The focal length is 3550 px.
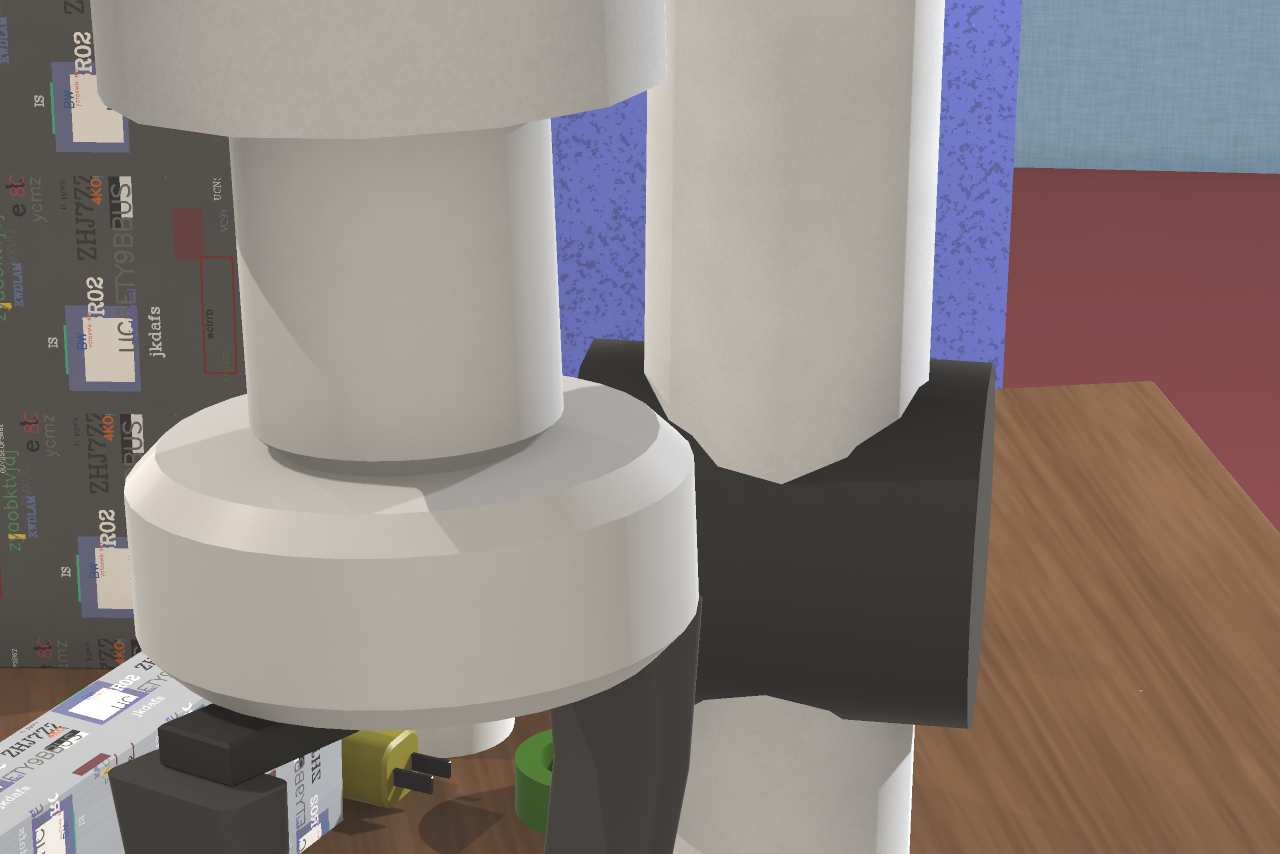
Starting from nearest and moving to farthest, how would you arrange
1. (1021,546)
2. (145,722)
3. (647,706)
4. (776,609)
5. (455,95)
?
(455,95) → (647,706) → (776,609) → (145,722) → (1021,546)

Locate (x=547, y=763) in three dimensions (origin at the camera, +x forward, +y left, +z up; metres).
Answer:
(1.215, 0.032, -0.115)

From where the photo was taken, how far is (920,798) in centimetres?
121.9

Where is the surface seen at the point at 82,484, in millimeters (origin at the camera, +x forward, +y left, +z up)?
(1280, 201, -21)

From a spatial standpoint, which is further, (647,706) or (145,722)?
(145,722)

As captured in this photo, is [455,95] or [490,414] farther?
[490,414]

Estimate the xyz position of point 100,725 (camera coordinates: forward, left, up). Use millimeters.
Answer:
(1086, 165, -91)

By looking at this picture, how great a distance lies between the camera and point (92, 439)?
4.177 ft

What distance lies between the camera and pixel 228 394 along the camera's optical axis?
4.153 ft

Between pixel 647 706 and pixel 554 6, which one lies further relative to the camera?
pixel 647 706

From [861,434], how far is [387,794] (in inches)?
14.15

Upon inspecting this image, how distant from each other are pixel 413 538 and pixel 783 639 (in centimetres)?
46.1

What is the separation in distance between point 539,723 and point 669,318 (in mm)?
399

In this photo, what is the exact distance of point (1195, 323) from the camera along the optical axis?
370.6 centimetres

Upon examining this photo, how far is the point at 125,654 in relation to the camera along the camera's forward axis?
1305 millimetres

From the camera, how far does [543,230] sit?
46.4 cm

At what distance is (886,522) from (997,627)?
46.8cm

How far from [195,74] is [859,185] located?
44.8cm

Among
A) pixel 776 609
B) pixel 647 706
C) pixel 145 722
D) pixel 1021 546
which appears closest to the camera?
pixel 647 706

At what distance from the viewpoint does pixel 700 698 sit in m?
0.924

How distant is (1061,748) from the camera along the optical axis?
1.255 m

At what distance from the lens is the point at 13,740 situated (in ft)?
3.532

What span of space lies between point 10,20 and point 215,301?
12.1 centimetres
